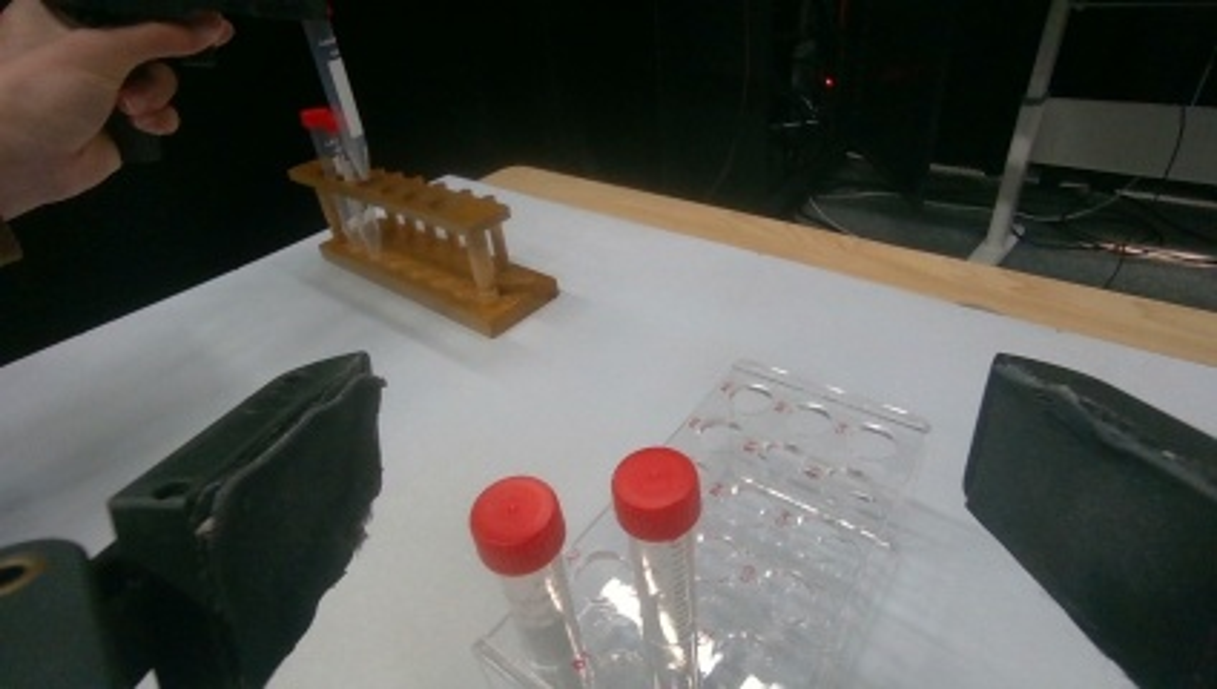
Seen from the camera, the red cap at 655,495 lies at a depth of 6 in.
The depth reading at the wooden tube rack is 20 in.
